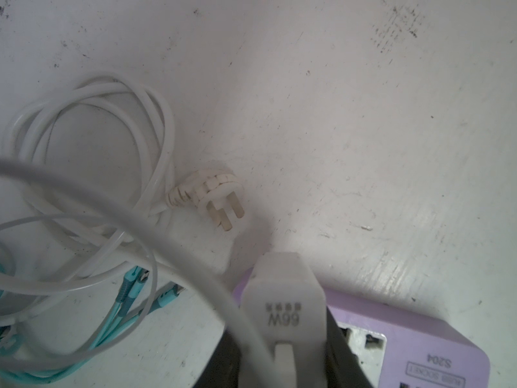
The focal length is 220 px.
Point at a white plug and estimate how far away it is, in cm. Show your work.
Pixel: (211, 189)
Endpoints: (183, 182), (243, 208)
Span in the image = √((243 - 183)² + (208 - 182)²) = 65 px
Physical span ≈ 4.8 cm
Depth = focal length × physical span / span in the image = 220 × 4.8 / 65 = 16.2 cm
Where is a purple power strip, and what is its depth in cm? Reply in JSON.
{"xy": [431, 356], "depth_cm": 12.8}
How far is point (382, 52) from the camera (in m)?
0.173
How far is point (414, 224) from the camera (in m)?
0.163
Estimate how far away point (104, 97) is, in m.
0.181
